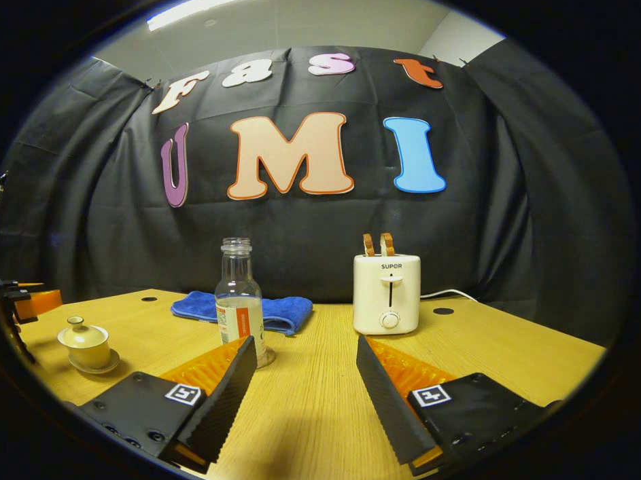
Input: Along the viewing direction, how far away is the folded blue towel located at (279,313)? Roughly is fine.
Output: about 0.40 m
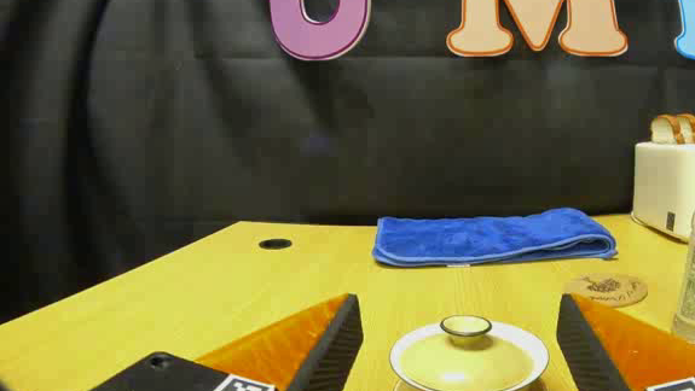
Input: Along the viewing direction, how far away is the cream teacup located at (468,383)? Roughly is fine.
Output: about 0.17 m
